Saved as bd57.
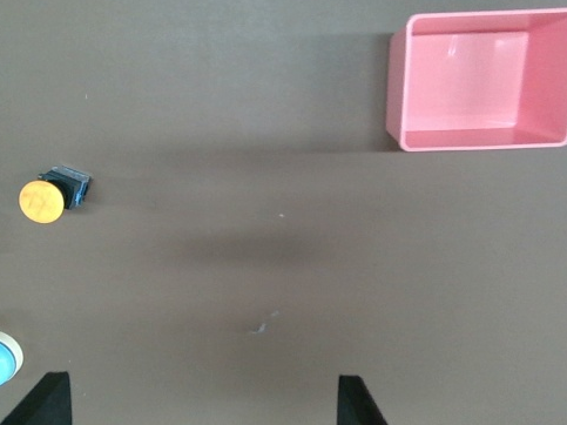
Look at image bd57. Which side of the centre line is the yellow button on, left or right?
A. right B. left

B

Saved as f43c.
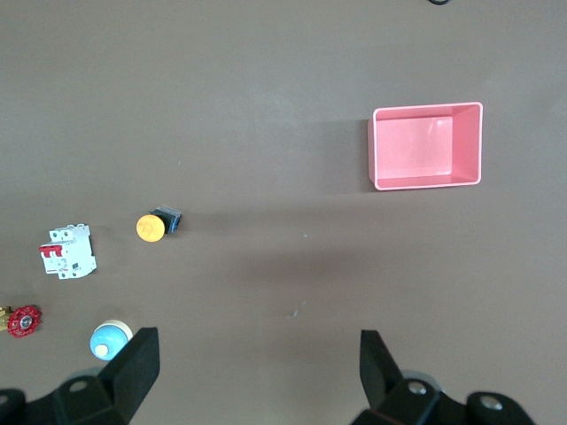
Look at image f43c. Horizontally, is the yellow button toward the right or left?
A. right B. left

B

